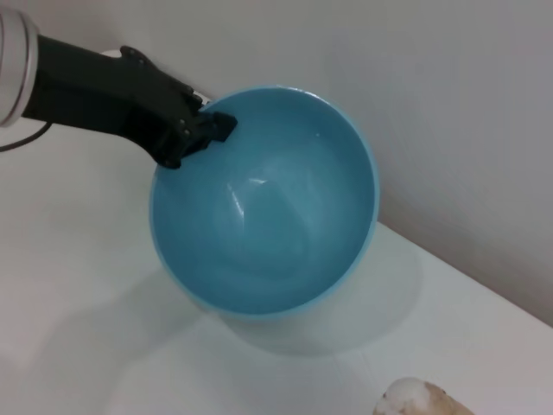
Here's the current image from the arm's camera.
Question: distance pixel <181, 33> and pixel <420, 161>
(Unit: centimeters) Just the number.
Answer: 31.7

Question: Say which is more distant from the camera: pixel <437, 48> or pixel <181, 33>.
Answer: pixel <181, 33>

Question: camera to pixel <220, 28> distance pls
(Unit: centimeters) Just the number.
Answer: 53.1

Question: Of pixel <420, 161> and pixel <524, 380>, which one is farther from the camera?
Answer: pixel <420, 161>

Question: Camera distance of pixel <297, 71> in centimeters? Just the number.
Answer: 47.8

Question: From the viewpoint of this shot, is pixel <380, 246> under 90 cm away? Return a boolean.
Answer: True

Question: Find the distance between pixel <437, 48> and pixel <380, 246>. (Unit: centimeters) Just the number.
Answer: 15.8

